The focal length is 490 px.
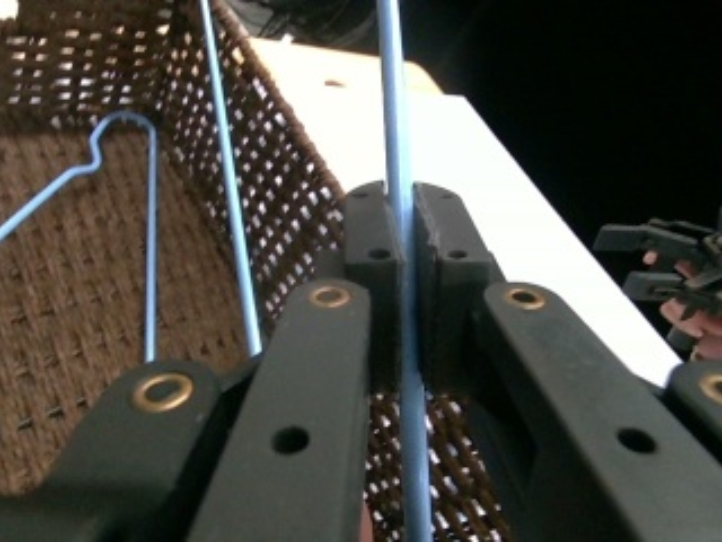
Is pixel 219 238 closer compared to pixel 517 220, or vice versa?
pixel 219 238

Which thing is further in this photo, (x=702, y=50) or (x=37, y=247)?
(x=702, y=50)

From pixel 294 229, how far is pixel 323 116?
10.90 inches

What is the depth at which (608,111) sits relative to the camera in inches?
51.22

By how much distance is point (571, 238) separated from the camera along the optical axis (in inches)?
26.81

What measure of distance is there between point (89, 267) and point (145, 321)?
4.4cm

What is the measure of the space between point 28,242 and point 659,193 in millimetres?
1391

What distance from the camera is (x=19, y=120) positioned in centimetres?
30.1

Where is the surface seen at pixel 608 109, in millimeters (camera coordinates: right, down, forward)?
(667, -436, 1300)

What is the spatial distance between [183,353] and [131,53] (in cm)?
19.7

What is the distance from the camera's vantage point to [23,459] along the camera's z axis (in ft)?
0.692

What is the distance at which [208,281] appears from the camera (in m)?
0.313

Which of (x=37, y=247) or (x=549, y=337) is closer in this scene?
(x=549, y=337)

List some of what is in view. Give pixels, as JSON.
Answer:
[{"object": "blue hanger", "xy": [395, 125]}]

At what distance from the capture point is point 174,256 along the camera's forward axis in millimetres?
309

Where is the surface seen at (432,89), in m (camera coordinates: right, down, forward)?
(0.112, -0.285, 0.761)

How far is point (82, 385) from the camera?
0.240 m

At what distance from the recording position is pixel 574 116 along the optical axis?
53.54 inches
